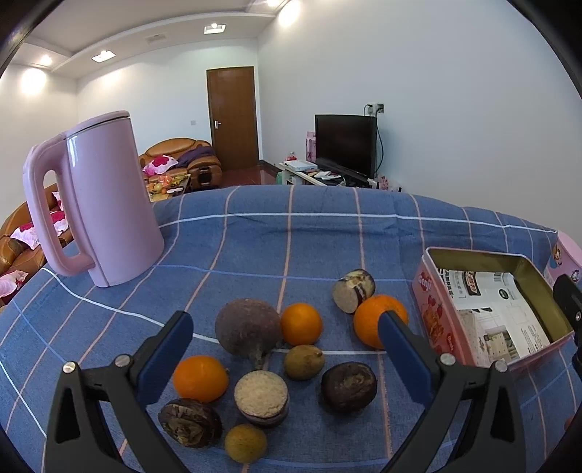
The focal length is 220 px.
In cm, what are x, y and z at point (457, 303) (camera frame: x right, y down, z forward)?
(19.4, 6.0, 18.8)

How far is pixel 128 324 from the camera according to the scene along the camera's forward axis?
180mm

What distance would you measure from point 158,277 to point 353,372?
0.797 ft

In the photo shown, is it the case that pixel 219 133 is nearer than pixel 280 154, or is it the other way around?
pixel 280 154

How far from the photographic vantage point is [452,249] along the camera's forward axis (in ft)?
0.648

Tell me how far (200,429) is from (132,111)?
451.4cm

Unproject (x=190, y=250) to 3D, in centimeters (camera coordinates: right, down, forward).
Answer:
(-13.3, 0.2, 29.5)

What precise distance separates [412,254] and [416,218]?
0.052 m

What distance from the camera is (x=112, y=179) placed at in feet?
0.641

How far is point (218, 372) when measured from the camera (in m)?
0.129

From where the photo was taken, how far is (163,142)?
3.039 metres

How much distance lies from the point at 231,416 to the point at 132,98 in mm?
4582

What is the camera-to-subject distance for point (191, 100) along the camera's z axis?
10.094ft

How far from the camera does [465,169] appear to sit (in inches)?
32.83

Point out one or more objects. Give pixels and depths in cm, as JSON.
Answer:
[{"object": "large dark purple fruit", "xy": [248, 328], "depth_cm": 14.2}, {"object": "pink kettle", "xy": [102, 204], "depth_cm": 19.3}, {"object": "pink tin", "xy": [433, 309], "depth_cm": 16.2}]

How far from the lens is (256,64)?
3.107m

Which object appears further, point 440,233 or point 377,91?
point 377,91

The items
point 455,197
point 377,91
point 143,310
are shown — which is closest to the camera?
point 143,310
